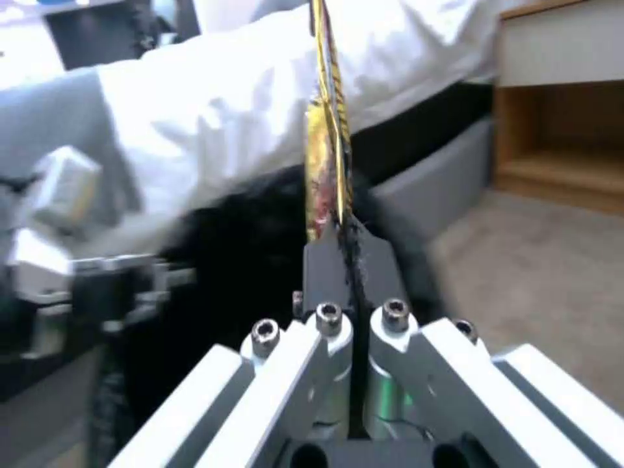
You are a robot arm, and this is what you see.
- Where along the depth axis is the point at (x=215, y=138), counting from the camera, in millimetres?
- 608mm.
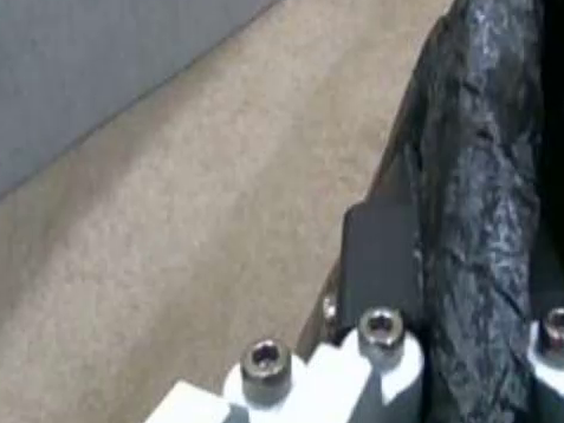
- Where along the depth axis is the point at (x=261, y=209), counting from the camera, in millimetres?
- 584mm.
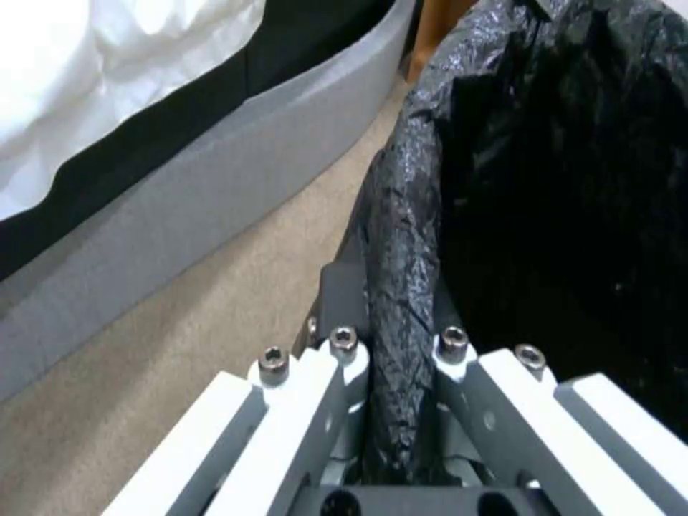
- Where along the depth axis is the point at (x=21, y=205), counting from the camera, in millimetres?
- 288mm.
